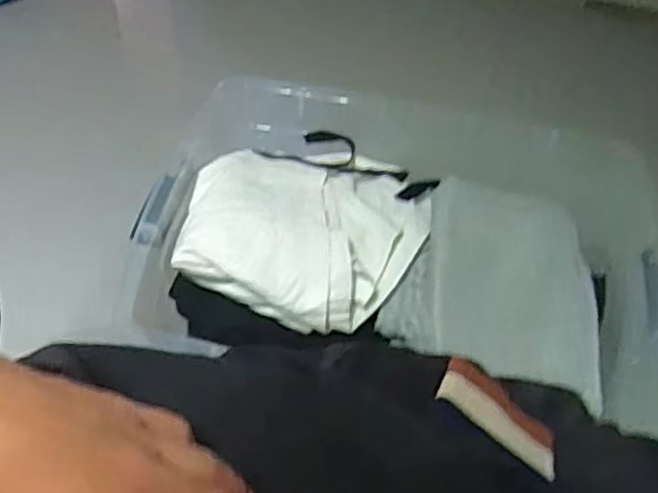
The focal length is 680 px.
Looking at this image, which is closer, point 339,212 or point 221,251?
point 221,251

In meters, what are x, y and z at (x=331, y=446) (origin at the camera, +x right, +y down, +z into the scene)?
(0.001, 0.116, 0.396)

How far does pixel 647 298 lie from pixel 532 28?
3.873ft

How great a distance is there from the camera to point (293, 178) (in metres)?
0.871

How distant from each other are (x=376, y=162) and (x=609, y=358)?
40.2 centimetres

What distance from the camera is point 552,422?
51.0 centimetres

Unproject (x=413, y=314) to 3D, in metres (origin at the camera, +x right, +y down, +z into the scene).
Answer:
(0.101, 0.082, 0.824)

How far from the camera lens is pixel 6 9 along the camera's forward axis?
173.5 cm

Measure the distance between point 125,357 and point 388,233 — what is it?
19.57 inches

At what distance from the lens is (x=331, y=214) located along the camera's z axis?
2.745ft

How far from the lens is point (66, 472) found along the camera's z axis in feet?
0.862

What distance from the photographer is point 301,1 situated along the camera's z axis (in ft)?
6.205

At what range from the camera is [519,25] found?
183.1 cm

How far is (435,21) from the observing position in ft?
6.191

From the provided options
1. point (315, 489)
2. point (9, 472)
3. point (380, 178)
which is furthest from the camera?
point (380, 178)

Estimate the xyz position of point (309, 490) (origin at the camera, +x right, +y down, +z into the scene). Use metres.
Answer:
(-0.011, 0.134, 0.376)

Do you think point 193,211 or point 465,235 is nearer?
point 193,211

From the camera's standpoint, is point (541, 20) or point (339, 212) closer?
point (339, 212)

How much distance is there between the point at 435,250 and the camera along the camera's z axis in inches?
33.86

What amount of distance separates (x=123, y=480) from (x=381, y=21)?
1.820 meters

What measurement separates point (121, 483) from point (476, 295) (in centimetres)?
63.3

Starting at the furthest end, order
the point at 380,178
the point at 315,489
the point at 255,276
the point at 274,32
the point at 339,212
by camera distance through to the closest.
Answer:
the point at 274,32 > the point at 380,178 > the point at 339,212 > the point at 255,276 > the point at 315,489

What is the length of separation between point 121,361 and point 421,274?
0.517m
